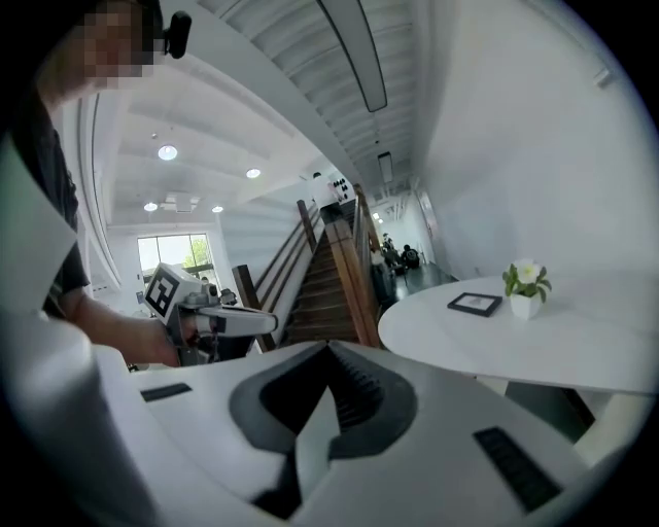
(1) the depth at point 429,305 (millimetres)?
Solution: 552
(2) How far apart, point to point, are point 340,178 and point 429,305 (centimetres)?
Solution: 721.7
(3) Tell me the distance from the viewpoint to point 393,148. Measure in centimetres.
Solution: 239.9
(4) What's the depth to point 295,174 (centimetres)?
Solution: 604.5
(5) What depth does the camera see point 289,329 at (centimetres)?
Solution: 208.2
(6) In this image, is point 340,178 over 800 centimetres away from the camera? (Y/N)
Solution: N
